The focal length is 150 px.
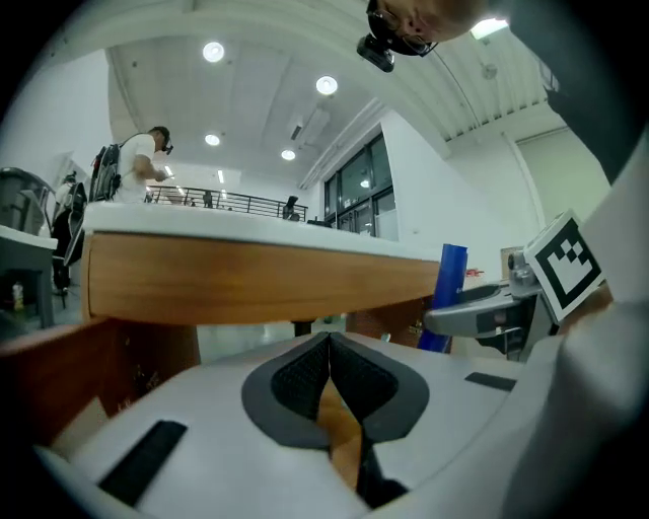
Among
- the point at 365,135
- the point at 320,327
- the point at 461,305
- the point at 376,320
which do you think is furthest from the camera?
the point at 365,135

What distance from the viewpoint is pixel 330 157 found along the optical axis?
4.90m

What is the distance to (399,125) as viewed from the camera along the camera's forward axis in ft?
8.72

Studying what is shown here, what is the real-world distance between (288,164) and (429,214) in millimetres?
5853

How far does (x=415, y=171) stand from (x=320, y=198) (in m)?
4.03

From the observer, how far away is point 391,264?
0.715ft

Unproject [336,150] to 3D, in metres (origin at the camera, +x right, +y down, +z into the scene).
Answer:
(0.386, -3.661, 4.581)

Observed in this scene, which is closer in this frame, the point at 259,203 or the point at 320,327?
the point at 320,327

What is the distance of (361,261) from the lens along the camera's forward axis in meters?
0.19

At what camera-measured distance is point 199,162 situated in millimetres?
4512

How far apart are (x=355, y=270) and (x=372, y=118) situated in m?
5.15

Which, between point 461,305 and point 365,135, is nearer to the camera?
point 461,305

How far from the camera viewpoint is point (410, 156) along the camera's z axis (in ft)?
8.29

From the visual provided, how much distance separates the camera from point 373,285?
0.19 meters

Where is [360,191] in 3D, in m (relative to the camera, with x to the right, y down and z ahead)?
(1.071, -2.010, 4.320)

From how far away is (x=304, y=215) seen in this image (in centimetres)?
669.5

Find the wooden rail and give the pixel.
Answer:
(254, 284)

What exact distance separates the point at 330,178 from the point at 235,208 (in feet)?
12.87
